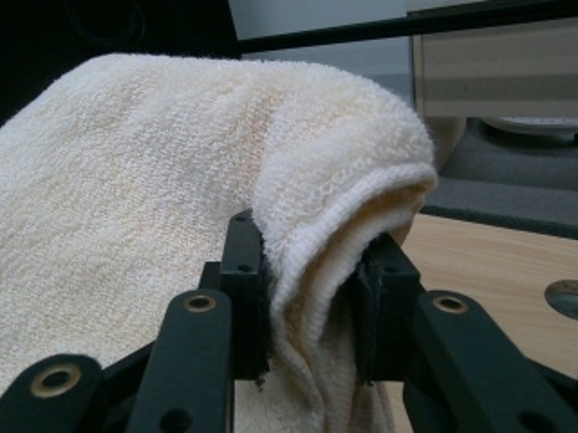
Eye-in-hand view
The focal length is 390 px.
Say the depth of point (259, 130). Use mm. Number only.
96
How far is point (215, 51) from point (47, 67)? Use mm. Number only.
531
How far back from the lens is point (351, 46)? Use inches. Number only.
53.5
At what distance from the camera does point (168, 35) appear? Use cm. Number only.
132.5
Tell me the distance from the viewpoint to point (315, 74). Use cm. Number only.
10.7
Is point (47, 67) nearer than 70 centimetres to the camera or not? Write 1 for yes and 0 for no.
0
